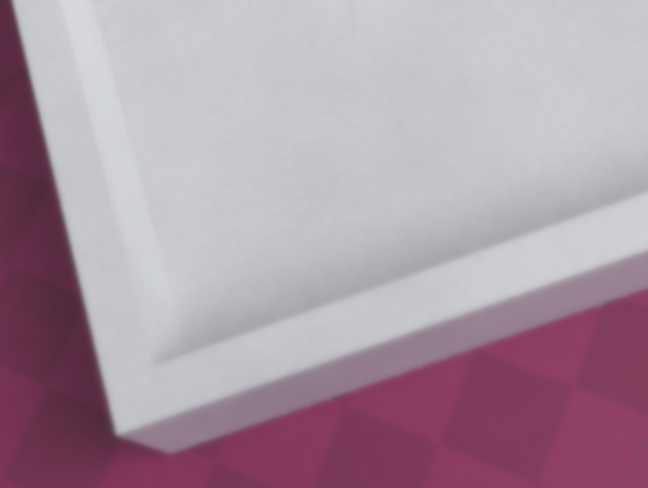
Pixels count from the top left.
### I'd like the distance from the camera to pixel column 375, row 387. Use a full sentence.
The distance between the camera and pixel column 375, row 387 comes out to 15.9 centimeters.

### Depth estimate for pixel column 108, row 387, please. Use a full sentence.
Pixel column 108, row 387 has a depth from the camera of 14.2 centimeters.

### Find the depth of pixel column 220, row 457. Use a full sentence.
The z-distance from the camera to pixel column 220, row 457 is 16.0 centimeters.

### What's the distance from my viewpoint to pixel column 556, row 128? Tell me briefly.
The depth of pixel column 556, row 128 is 16.1 centimeters.

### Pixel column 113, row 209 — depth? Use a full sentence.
The distance from the camera to pixel column 113, row 209 is 14.8 centimeters.

